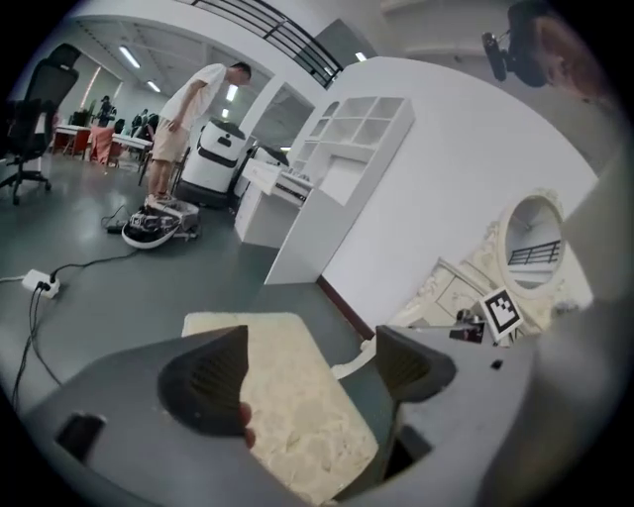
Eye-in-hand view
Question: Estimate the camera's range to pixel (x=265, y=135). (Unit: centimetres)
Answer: 393.1

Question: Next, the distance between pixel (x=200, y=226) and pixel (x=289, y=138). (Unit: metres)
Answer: 4.757

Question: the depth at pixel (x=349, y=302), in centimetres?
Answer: 119.9

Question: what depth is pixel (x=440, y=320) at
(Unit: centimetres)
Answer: 41.3

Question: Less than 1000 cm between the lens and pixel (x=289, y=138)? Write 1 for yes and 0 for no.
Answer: 1

